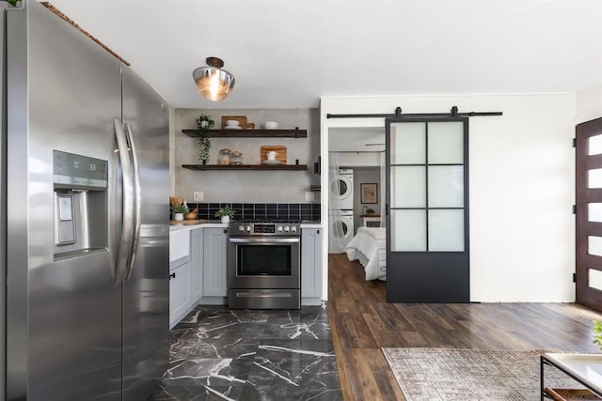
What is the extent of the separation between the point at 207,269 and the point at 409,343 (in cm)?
206

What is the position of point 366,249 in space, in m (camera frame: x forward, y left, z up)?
(4.70, -0.99, -0.74)

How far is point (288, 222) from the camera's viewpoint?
321cm

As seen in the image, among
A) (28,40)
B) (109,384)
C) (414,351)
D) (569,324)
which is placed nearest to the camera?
(28,40)

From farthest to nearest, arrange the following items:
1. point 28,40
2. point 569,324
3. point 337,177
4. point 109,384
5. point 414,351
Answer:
1. point 337,177
2. point 569,324
3. point 414,351
4. point 109,384
5. point 28,40

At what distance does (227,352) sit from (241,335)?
0.99ft

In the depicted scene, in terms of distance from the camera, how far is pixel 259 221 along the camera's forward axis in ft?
10.7

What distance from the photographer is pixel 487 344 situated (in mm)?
2396

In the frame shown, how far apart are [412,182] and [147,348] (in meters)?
2.99

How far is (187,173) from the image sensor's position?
157 inches

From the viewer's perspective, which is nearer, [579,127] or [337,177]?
[579,127]

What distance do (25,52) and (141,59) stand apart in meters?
2.07

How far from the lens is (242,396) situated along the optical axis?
5.67ft

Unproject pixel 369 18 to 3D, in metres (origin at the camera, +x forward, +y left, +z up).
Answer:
(2.03, -0.45, 1.19)

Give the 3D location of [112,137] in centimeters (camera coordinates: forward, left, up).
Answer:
(116, 71, 24)

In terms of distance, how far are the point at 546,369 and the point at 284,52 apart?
9.39 feet

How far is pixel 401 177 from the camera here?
352cm

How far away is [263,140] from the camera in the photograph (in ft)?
13.0

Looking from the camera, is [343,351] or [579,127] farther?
[579,127]

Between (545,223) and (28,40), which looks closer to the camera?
(28,40)

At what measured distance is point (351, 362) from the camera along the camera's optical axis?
6.90ft

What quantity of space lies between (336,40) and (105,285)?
2.13 metres

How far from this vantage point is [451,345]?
7.79ft
